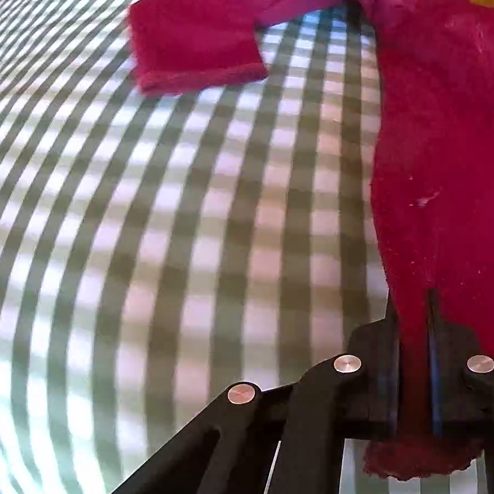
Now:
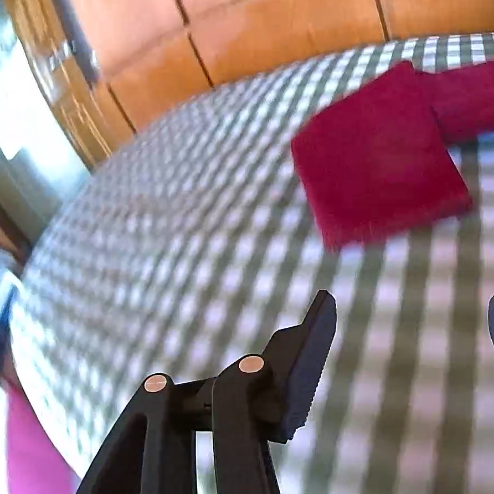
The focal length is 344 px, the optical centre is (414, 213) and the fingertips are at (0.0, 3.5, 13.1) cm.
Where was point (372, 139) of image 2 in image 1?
[187, 10]
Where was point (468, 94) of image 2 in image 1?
out of view
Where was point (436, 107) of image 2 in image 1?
out of view
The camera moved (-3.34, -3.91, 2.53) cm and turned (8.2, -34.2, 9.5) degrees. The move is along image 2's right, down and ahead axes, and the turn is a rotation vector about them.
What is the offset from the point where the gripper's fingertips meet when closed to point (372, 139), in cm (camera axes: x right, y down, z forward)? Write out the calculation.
Match in image 1: (187, 10)
Lens distortion: too large to triangulate
Depth ≈ 23.3 cm
Right of the camera ≈ -2.9 cm
Down from the camera ≈ -5.2 cm
From the fingertips = (right, down, depth) − fingertips = (-2.9, -5.2, 23.3) − (0.0, 3.5, 13.1) = (-2.9, -8.7, 10.2) cm
Between the fingers? no
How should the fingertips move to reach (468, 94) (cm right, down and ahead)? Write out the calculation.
Match in image 1: out of view, so can't triangulate
Depth ≈ 25.7 cm
Right of the camera ≈ 4.2 cm
Down from the camera ≈ -9.4 cm
From the fingertips = (right, down, depth) − fingertips = (4.2, -9.4, 25.7) − (0.0, 3.5, 13.1) = (4.2, -12.9, 12.6) cm
Between the fingers? no
